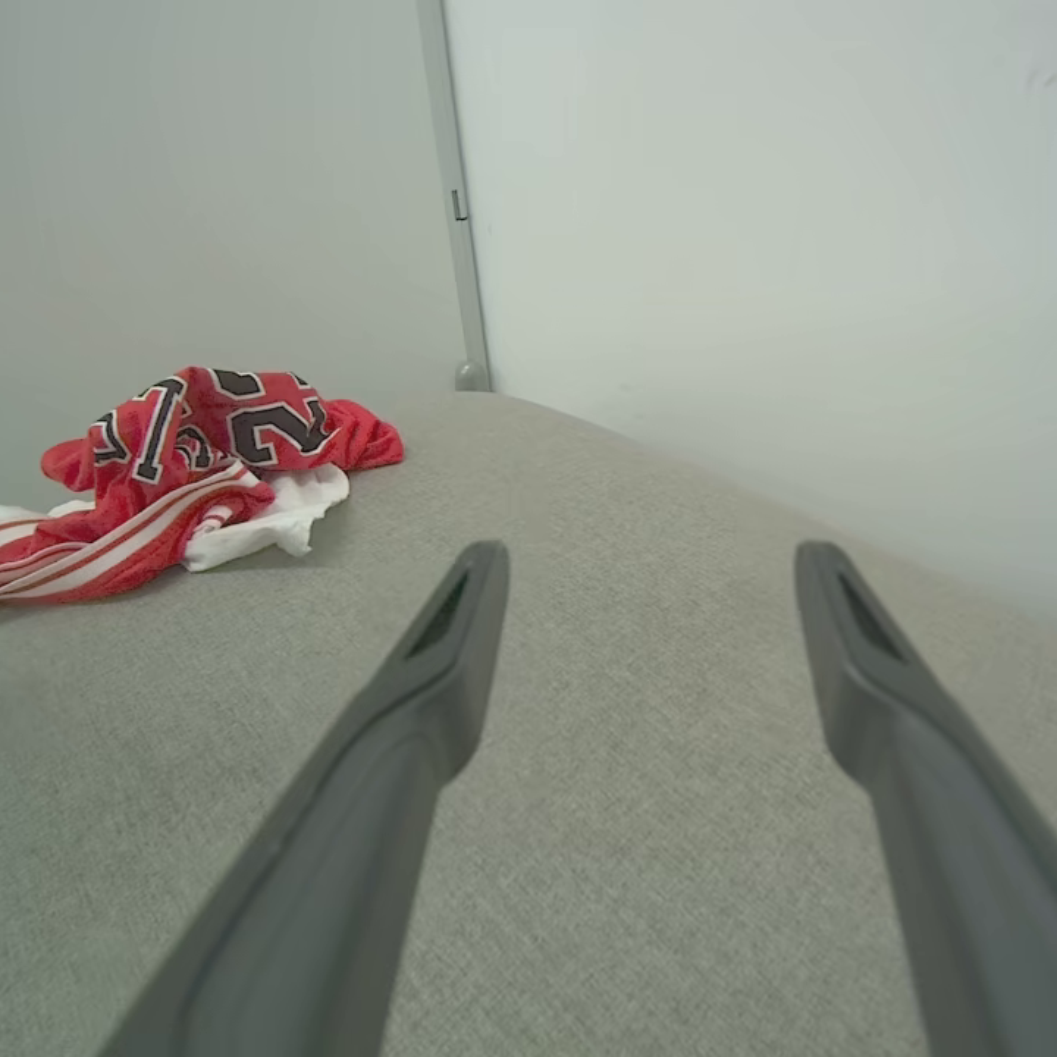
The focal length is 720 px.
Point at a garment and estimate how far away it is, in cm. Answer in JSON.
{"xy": [215, 460], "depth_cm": 42.4}
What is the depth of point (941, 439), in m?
0.574
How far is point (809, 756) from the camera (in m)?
0.288
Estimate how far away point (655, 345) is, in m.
0.774
